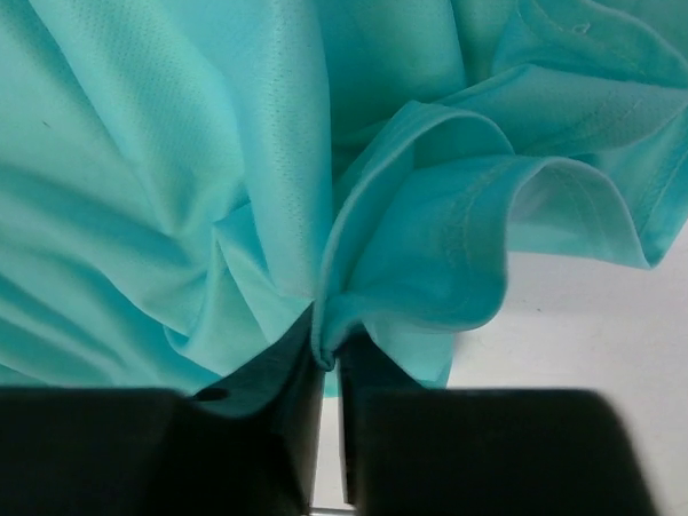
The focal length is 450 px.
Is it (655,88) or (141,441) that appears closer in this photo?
(141,441)

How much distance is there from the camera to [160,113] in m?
0.152

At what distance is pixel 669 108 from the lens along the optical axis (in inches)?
4.74

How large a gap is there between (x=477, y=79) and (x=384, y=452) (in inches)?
5.37

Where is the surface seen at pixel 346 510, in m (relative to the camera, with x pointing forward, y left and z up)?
(0.348, -0.002, -0.197)

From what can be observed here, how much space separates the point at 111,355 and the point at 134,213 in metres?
0.079

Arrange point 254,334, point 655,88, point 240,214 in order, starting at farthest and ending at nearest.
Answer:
point 254,334 > point 240,214 > point 655,88

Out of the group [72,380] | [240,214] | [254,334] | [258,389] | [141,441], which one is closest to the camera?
[141,441]

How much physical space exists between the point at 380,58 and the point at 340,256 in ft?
0.208

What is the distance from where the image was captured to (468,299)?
0.133 meters

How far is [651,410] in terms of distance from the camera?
249 millimetres

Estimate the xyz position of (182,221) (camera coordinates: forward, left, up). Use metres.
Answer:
(0.184, 0.066, 0.015)

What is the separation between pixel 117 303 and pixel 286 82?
5.86 inches

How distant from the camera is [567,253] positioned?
17.8 cm

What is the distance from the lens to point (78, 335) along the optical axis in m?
0.216

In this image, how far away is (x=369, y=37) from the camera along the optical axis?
0.447ft

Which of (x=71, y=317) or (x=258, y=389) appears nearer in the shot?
(x=258, y=389)

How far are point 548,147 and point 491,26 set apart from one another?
41 mm

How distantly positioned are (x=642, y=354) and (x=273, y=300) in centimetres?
18.7

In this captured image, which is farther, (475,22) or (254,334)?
(254,334)

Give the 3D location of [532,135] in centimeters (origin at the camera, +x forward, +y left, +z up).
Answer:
(14.1, -6.0, 3.9)

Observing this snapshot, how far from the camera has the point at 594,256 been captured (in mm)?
171

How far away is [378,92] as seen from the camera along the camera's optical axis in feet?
0.484
